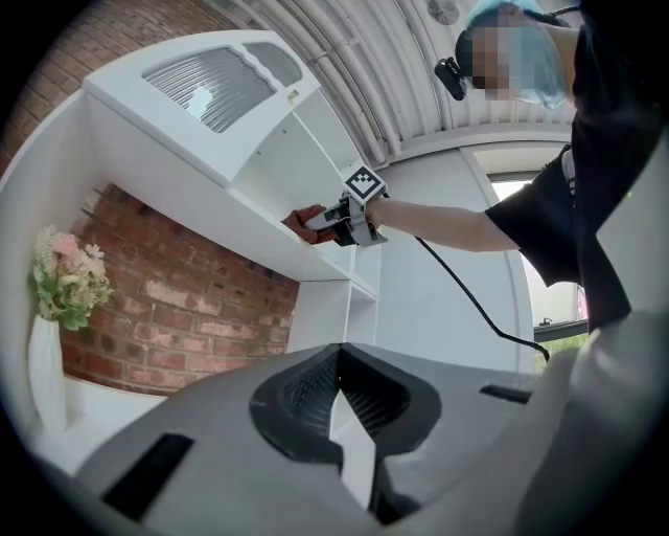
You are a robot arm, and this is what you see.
The surface at (316, 338) and the surface at (432, 379): which one is nearer to the camera? Answer in a sentence.
In the depth comparison of the surface at (316, 338) and the surface at (432, 379), the closer one is the surface at (432, 379).
Which is nearer in depth, the surface at (432, 150) or the surface at (463, 165)? Answer in a sentence.
Of the surface at (432, 150) and the surface at (463, 165), nearest the camera position is the surface at (463, 165).
Report the depth value at the surface at (295, 172). Answer in a sentence.
The z-distance from the camera to the surface at (295, 172) is 19.9 inches.
